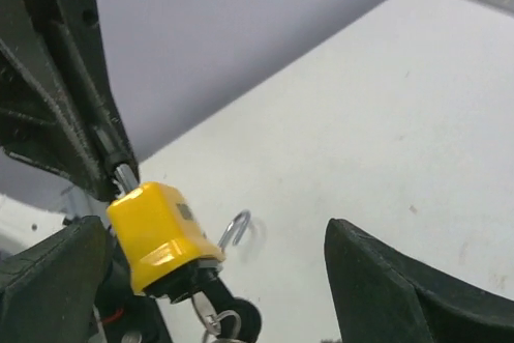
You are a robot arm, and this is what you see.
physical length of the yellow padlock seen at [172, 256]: 4.2 centimetres
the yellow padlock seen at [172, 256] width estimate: 2.9 centimetres
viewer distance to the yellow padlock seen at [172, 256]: 15.1 centimetres
